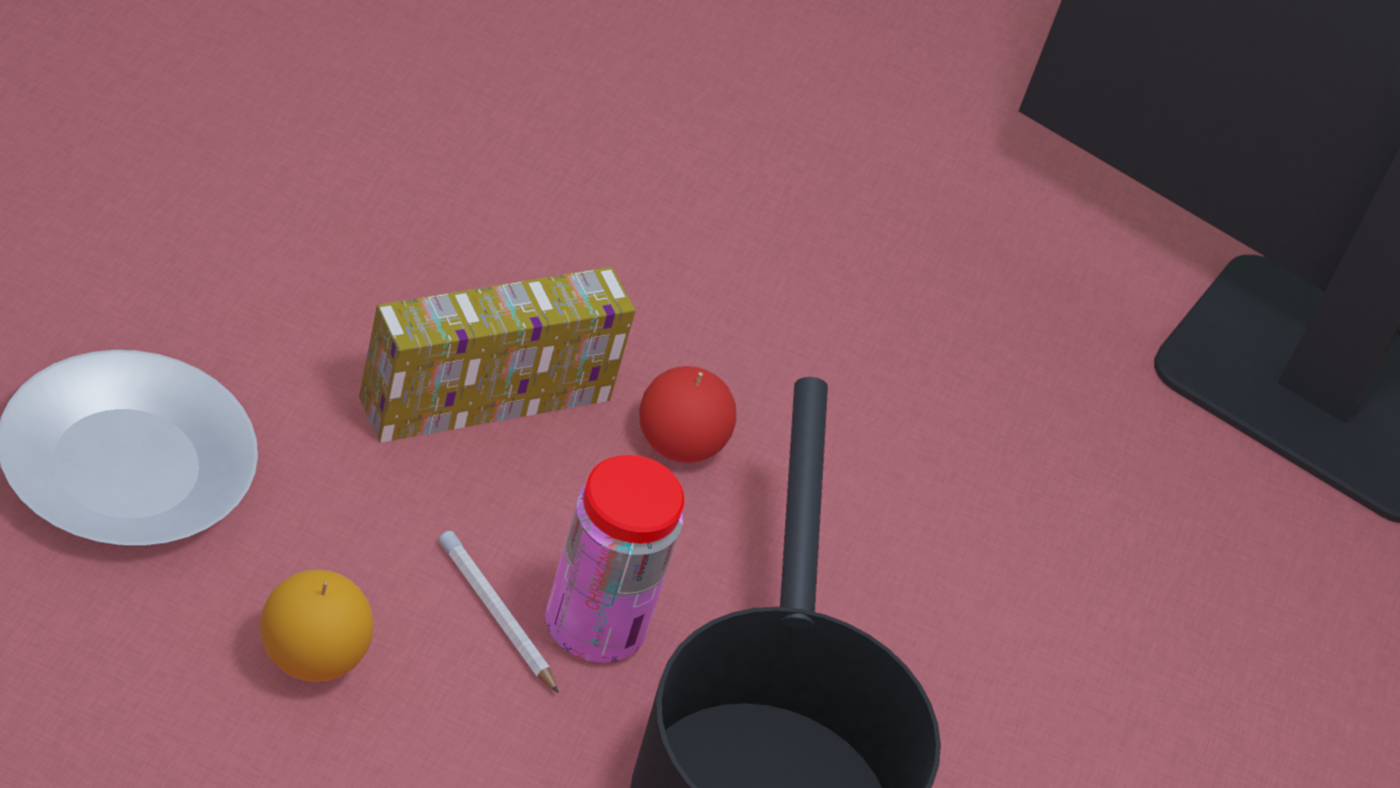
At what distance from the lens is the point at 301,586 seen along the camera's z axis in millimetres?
1812

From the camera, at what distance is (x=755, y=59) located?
231.4cm

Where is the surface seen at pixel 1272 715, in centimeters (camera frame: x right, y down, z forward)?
(37.1, 20.9, 198.5)

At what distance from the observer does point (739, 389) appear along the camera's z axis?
6.823ft

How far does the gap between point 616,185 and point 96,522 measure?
49.7cm

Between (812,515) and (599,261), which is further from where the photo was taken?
(599,261)

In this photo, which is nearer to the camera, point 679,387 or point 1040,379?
point 679,387

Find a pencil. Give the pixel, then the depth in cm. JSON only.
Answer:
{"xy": [497, 608], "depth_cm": 189.6}

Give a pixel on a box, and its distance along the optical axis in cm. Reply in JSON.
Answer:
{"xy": [495, 353], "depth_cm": 195.7}

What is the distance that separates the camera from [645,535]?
1806 millimetres

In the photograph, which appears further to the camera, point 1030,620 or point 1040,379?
point 1040,379

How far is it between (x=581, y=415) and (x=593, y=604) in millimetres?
214

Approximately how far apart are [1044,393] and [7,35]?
0.77 m

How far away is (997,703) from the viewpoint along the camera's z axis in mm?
1943

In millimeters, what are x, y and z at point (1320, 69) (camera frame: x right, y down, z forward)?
(415, -217, 2047)

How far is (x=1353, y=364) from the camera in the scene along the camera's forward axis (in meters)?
2.13

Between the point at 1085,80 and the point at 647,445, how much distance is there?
421 mm

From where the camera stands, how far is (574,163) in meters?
2.19

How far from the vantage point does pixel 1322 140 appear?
2.08 metres
